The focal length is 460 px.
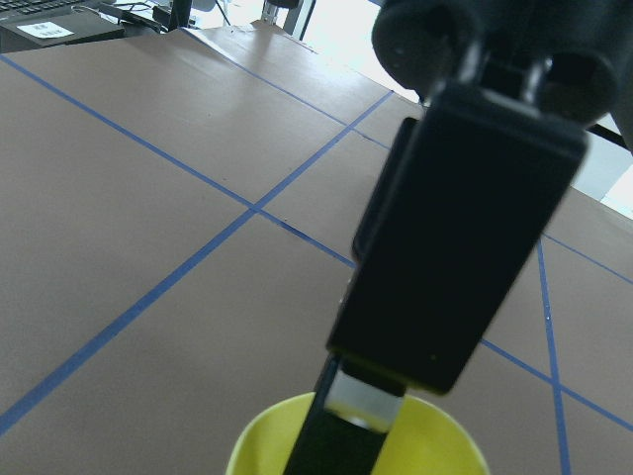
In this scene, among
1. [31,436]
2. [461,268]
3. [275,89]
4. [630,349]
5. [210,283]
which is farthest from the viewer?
[275,89]

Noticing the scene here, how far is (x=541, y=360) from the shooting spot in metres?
0.544

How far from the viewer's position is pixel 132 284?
1.302 ft

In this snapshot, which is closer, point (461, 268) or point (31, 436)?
point (461, 268)

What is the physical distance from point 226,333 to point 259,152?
0.339 meters

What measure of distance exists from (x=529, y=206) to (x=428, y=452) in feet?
0.385

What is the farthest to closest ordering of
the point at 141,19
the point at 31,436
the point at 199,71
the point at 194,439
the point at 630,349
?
the point at 141,19
the point at 199,71
the point at 630,349
the point at 194,439
the point at 31,436

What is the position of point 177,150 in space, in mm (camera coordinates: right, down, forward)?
(-177, -113, 585)

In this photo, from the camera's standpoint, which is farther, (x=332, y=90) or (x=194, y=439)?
(x=332, y=90)

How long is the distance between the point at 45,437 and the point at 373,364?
281 millimetres

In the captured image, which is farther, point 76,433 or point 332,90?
point 332,90

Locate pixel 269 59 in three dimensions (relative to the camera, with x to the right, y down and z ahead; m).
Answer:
(-0.102, -0.391, 1.000)

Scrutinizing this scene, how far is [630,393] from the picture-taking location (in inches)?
22.23

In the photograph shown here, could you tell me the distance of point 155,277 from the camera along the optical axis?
0.413 metres

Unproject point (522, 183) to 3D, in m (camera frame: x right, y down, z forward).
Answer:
(0.030, -0.008, 0.067)

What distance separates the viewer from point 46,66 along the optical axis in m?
0.616

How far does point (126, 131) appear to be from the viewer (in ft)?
1.879

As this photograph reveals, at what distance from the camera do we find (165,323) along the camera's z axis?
38.0 centimetres

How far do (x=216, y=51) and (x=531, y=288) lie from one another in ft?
2.357

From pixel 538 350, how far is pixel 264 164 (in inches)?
16.80

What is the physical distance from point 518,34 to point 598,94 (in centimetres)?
2.7

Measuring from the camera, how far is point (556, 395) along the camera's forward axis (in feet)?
1.664

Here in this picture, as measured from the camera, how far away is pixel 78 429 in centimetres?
29.2
